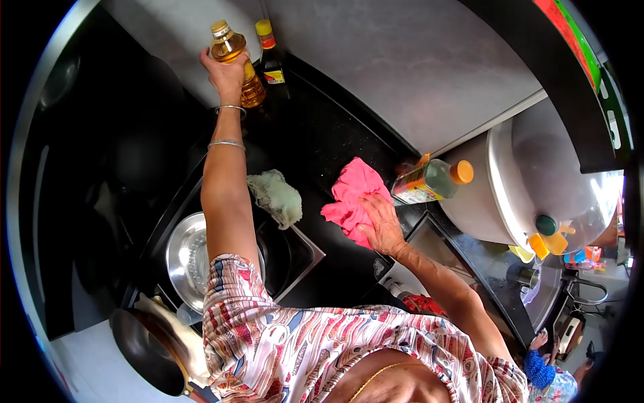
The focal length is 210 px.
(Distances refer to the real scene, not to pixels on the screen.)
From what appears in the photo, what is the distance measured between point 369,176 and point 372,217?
0.10 metres

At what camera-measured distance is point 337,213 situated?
43.8 centimetres

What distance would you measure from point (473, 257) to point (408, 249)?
0.26m

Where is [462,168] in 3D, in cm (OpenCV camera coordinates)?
(18.7, -4.4, 22.8)

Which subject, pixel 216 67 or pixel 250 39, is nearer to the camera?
pixel 216 67

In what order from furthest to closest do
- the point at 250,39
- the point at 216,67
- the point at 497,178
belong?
the point at 250,39, the point at 216,67, the point at 497,178

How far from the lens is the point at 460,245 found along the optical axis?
1.509ft

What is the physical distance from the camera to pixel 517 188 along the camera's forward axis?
0.692 ft

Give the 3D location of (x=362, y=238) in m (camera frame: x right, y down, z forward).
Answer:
(0.083, 0.077, 0.425)

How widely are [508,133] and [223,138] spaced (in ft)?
1.47

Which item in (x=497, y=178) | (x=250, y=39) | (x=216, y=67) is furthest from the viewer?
(x=250, y=39)

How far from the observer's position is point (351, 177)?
43.4 centimetres

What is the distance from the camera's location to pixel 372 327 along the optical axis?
0.682 feet

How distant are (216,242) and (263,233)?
0.808ft

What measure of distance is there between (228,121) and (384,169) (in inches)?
14.08

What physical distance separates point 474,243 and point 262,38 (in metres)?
0.73

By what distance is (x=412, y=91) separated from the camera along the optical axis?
28.9 cm

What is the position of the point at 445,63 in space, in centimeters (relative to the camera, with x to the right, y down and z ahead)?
(16.0, -17.9, 19.0)

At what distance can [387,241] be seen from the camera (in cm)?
41.2

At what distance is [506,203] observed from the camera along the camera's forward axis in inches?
8.55

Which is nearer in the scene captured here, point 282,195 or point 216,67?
point 216,67

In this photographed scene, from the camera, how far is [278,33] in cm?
37.9
